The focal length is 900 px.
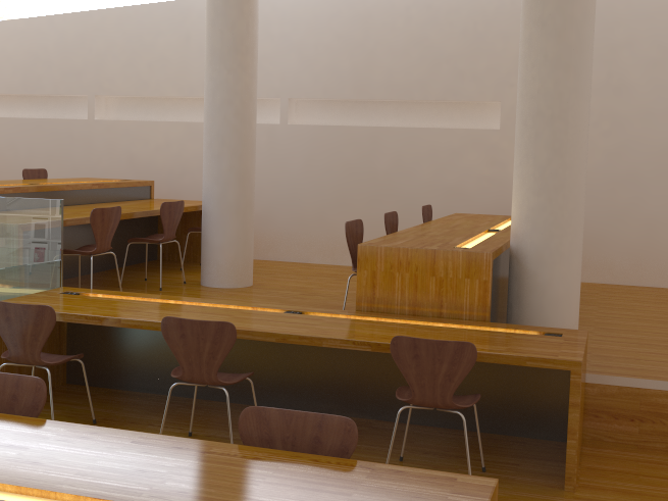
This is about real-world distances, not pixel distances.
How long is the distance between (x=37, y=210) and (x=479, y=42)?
14.8ft

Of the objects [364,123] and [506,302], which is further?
[364,123]

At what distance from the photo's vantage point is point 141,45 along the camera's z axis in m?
9.44

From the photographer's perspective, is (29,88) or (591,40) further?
(29,88)

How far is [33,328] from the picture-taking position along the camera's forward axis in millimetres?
4556

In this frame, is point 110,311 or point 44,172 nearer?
point 110,311

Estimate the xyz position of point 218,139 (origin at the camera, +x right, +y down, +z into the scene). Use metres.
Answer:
(-0.92, -0.89, 7.21)

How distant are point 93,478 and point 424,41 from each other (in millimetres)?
6774

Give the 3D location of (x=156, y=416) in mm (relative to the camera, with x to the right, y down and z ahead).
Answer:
(-985, 923, 5073)

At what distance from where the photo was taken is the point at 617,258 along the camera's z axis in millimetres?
8195

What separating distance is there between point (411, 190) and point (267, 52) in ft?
6.60

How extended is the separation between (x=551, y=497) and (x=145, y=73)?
6.84m

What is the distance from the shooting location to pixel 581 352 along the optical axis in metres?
4.21

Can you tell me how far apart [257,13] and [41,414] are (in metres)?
3.70

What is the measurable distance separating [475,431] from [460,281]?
82 centimetres

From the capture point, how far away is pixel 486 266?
4902mm

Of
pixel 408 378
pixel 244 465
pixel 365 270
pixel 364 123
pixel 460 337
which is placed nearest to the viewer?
pixel 244 465

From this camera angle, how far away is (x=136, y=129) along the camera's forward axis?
376 inches

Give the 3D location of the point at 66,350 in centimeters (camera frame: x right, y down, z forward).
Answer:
(-166, 62, 569)

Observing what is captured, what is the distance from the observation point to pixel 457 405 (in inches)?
158

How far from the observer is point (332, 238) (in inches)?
354

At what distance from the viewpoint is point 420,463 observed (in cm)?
442

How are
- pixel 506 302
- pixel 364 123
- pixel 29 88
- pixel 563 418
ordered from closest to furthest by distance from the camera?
pixel 563 418 < pixel 506 302 < pixel 364 123 < pixel 29 88
